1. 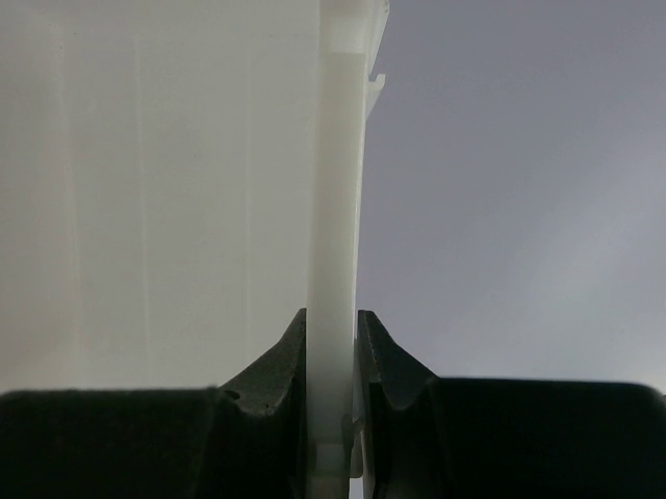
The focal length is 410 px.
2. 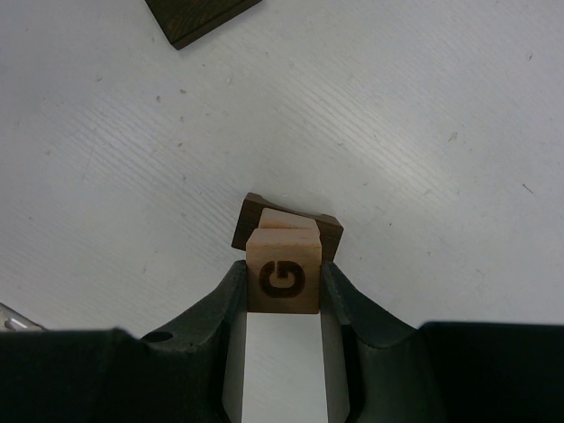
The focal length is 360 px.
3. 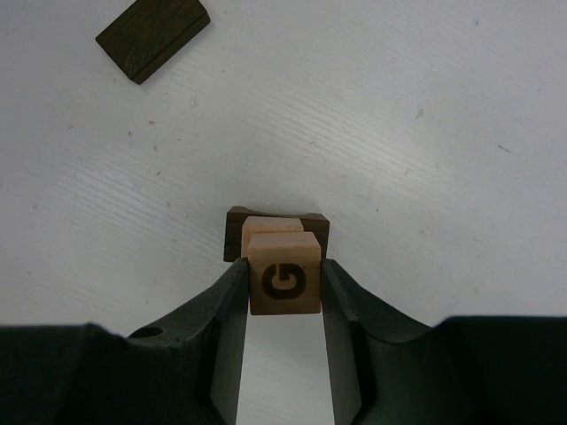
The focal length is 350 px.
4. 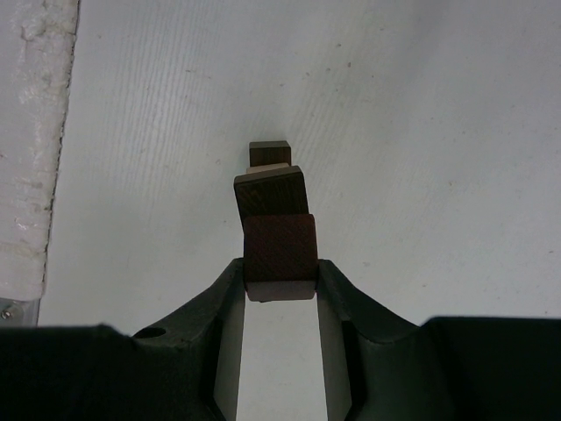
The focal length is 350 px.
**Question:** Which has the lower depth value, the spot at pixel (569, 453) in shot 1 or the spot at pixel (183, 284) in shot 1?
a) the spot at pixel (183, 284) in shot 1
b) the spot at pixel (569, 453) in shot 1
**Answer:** b

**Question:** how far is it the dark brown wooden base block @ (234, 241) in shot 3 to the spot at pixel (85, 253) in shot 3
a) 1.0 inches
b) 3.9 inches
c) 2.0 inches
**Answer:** b

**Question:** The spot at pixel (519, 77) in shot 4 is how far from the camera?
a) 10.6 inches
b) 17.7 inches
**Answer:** a

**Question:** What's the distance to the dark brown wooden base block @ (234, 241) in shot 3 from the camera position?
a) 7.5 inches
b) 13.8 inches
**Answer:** a

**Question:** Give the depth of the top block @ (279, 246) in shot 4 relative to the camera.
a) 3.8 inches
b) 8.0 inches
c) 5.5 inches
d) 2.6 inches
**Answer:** c

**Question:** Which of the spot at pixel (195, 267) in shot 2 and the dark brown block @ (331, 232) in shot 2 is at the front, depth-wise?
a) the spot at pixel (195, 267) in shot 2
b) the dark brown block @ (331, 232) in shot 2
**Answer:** b

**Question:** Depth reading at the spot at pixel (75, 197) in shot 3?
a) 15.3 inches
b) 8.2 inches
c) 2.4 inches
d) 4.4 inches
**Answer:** b

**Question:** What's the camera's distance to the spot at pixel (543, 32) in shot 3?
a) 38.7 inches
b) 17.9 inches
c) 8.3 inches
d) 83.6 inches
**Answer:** c

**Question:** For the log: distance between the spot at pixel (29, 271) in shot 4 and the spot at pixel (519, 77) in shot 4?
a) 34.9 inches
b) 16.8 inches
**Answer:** b

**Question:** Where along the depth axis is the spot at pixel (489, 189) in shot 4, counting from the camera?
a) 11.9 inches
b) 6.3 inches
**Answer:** a

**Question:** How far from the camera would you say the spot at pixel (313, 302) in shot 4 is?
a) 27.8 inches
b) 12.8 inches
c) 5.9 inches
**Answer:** b

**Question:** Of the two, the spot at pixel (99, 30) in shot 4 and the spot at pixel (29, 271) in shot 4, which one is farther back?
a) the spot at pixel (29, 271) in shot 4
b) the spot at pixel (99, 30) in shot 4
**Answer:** a

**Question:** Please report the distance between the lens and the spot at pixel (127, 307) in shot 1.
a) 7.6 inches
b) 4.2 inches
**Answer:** a

